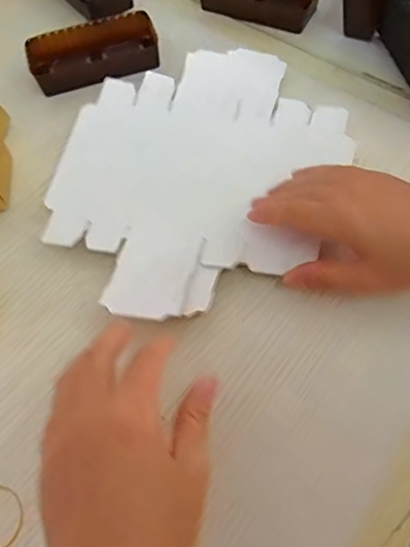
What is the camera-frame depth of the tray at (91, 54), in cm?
46.9
